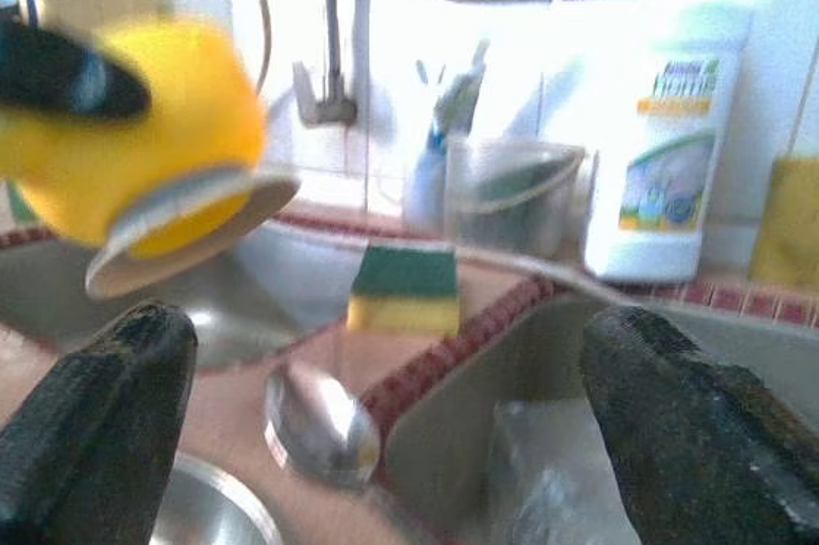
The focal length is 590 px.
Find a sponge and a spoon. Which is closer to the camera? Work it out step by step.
Sponge: pixel (403, 290), depth ≈ 35.9 cm
Spoon: pixel (323, 434), depth ≈ 23.5 cm
Depths: 23.5 < 35.9
Closer: spoon
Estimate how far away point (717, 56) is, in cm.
37.4
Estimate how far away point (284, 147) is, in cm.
73.0
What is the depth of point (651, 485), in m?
0.080
